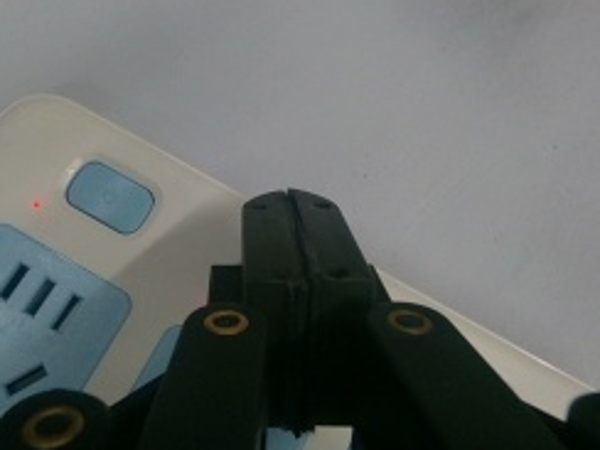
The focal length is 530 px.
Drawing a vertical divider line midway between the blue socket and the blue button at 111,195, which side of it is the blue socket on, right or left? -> left
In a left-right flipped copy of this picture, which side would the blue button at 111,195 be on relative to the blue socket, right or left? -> left
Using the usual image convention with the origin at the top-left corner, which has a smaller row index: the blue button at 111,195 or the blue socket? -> the blue button
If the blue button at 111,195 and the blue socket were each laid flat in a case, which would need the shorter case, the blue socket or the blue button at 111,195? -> the blue button
